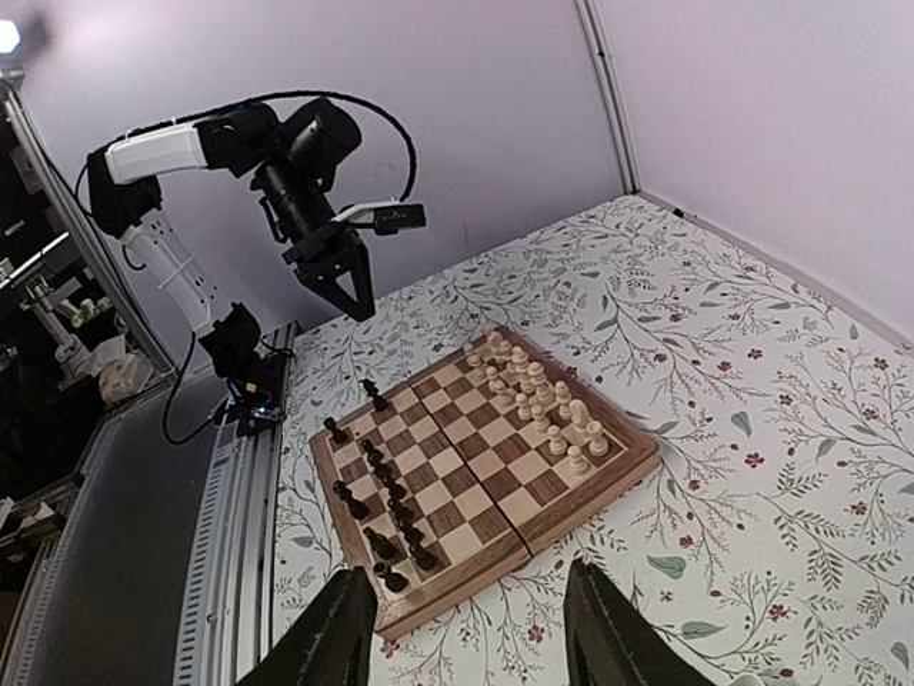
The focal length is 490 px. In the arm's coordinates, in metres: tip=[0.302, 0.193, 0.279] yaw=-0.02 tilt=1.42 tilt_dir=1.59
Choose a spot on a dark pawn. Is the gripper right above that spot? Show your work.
Dark pawn: pixel (394, 582)
Going straight down, the gripper lands: below the picture
Offset right in the picture ~ -0.138 m
Offset up in the picture ~ 0.143 m
Picture right, in the arm's axes = (cos(yaw), sin(yaw)) = (cos(-0.02), sin(-0.02)) = (1.000, -0.020)
Picture up, in the arm's axes = (-sin(yaw), cos(yaw)) = (0.020, 1.000)
Move = offset right * picture right + offset up * picture up = -0.138 * (1.000, -0.020) + 0.143 * (0.020, 1.000) = (-0.135, 0.146) m
Goal = tip + move = (0.302, 0.193) + (-0.135, 0.146) = (0.167, 0.339) m
Length of the move = sqrt((-0.135)**2 + 0.146**2) = 0.199 m
Lined up (within 0.02 m)? 0.199 >= 0.02, so no
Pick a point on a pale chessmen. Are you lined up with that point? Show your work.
Pale chessmen: pixel (597, 446)
Going straight down, the gripper lands: below the picture
Offset right in the picture ~ 0.047 m
Offset up in the picture ~ 0.236 m
Picture right, in the arm's axes = (cos(yaw), sin(yaw)) = (cos(-0.02), sin(-0.02)) = (1.000, -0.020)
Picture up, in the arm's axes = (-sin(yaw), cos(yaw)) = (0.020, 1.000)
Move = offset right * picture right + offset up * picture up = 0.047 * (1.000, -0.020) + 0.236 * (0.020, 1.000) = (0.052, 0.235) m
Goal = tip + move = (0.302, 0.193) + (0.052, 0.235) = (0.354, 0.428) m
Length of the move = sqrt(0.052**2 + 0.235**2) = 0.241 m
Lined up (within 0.02 m)? 0.241 >= 0.02, so no
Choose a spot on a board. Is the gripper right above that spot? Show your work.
Board: pixel (493, 499)
Going straight down, the gripper lands: below the picture
Offset right in the picture ~ -0.052 m
Offset up in the picture ~ 0.215 m
Picture right, in the arm's axes = (cos(yaw), sin(yaw)) = (cos(-0.02), sin(-0.02)) = (1.000, -0.020)
Picture up, in the arm's axes = (-sin(yaw), cos(yaw)) = (0.020, 1.000)
Move = offset right * picture right + offset up * picture up = -0.052 * (1.000, -0.020) + 0.215 * (0.020, 1.000) = (-0.048, 0.216) m
Goal = tip + move = (0.302, 0.193) + (-0.048, 0.216) = (0.254, 0.409) m
Length of the move = sqrt((-0.048)**2 + 0.216**2) = 0.221 m
Lined up (within 0.02 m)? 0.221 >= 0.02, so no
